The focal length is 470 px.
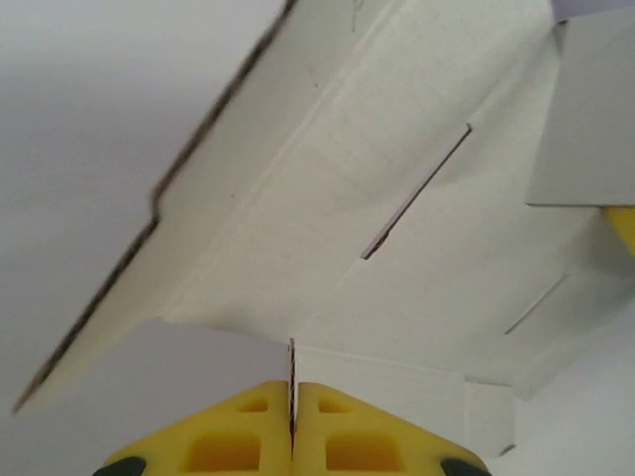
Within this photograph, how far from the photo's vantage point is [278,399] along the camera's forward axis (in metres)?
0.082

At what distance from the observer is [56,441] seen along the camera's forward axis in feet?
0.591

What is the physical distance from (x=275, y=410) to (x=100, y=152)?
0.690ft

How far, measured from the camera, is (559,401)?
1.090 feet

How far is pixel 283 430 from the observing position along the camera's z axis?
2.78 inches

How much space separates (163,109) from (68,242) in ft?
0.336

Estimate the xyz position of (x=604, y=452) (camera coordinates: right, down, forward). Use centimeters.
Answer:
(19.7, 14.7, 33.3)

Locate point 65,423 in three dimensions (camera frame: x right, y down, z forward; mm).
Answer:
(-101, 75, 184)

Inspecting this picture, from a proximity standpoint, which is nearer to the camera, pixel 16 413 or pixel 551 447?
pixel 16 413

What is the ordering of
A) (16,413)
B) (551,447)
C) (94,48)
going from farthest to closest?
(551,447) → (94,48) → (16,413)

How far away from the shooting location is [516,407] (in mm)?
307

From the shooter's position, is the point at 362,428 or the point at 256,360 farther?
the point at 256,360

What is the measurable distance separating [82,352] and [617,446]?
1.177 feet

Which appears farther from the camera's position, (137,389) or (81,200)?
(81,200)

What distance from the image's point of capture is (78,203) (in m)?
0.226

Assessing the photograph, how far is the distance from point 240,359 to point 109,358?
0.061 m

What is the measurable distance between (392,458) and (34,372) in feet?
0.567

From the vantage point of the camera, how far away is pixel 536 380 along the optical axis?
12.55 inches

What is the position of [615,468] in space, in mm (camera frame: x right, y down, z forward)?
(203, 157, 332)

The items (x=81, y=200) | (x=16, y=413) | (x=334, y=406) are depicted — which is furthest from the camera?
(x=81, y=200)

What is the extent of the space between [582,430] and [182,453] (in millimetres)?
349

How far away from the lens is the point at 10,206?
0.209 metres

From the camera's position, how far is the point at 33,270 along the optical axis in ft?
0.663
